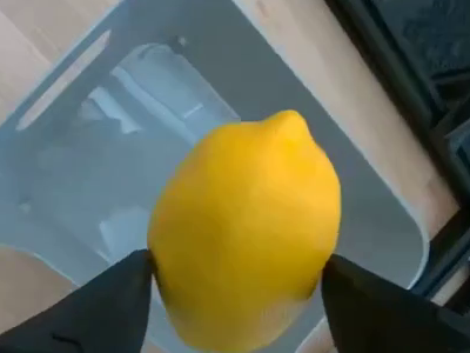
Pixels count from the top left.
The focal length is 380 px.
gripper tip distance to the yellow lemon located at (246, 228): 0.9 inches
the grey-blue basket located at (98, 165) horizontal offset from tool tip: 2.9 inches left
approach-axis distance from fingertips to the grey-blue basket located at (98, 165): 4.8 inches
